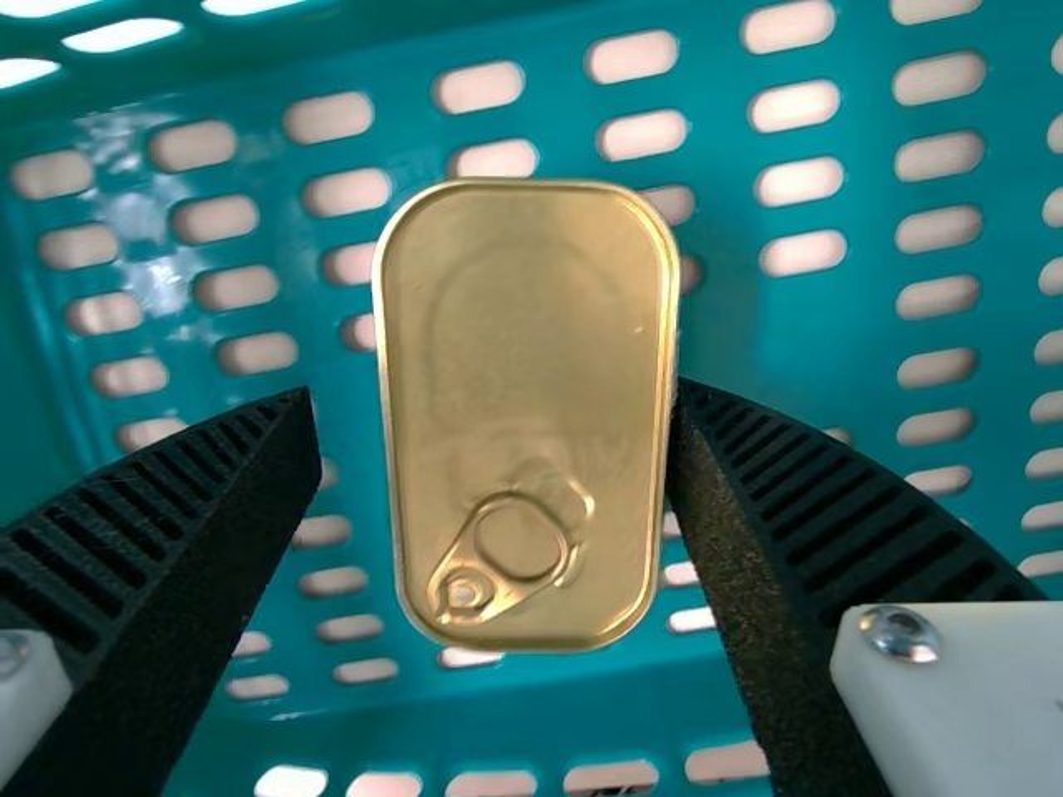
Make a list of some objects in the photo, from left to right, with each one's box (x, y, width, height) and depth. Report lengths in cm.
- teal plastic basket: [0, 0, 1063, 797]; 16.5 cm
- gold sardine can: [374, 179, 305, 472]; 12.2 cm

